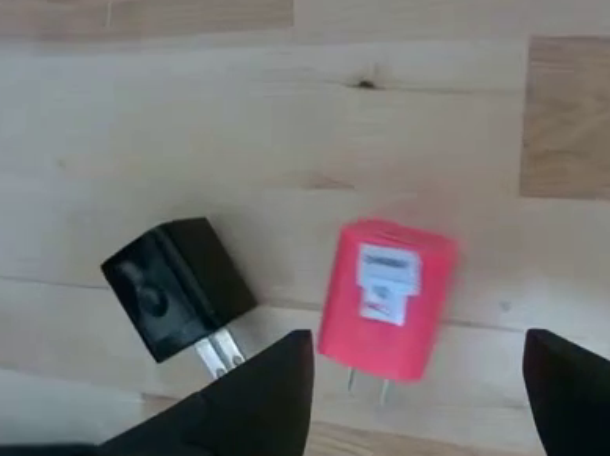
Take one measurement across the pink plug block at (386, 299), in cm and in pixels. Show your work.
Physical size ≈ 3.3 cm
Edge pixels: (330, 284), (442, 315)
Size in pixels = √((442 - 330)² + (315 - 284)²) = 116 px
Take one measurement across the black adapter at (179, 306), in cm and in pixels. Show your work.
Physical size ≈ 3.7 cm
Edge pixels: (138, 331), (238, 271)
Size in pixels = √((238 - 138)² + (331 - 271)²) = 117 px
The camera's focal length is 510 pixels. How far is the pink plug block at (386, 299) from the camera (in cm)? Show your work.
Distance = focal length × physical size / size in pixels = 510 × 3.3 / 116 = 14.5 cm
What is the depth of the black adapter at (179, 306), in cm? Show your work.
Distance = focal length × physical size / size in pixels = 510 × 3.7 / 117 = 16.1 cm
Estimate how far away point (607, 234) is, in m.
0.152
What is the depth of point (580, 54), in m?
0.144
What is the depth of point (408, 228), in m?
0.167
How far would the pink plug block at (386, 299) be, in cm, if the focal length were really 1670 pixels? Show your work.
Distance = focal length × physical size / size in pixels = 1670 × 3.3 / 116 = 47.5 cm
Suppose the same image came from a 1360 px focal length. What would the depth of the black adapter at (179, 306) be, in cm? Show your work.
Distance = focal length × physical size / size in pixels = 1360 × 3.7 / 117 = 43.0 cm
